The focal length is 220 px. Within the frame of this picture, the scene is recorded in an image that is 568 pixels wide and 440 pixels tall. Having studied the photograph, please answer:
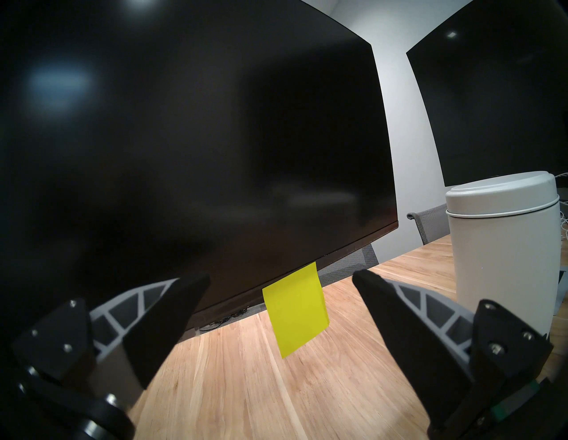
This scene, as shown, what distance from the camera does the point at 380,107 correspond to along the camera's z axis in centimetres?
35.7

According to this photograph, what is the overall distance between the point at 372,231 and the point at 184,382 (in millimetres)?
465

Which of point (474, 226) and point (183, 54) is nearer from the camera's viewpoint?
point (183, 54)

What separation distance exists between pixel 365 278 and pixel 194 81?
0.189 m

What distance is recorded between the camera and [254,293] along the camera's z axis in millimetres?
196

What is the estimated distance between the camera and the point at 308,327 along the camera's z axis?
0.227 m

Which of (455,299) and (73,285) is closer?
(73,285)

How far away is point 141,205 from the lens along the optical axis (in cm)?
14.0

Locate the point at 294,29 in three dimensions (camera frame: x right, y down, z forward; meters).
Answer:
(0.015, -0.230, 0.232)

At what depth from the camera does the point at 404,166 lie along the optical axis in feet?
5.537

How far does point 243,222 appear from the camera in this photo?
0.626 ft

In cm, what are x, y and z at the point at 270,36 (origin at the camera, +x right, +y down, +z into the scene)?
(-1.3, -19.7, 20.9)

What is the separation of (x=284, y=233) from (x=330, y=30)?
1.005 feet

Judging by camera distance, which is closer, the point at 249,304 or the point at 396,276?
the point at 249,304

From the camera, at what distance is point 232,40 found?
7.16 inches

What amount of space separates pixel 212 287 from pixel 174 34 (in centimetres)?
21.2

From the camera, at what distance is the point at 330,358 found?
382mm
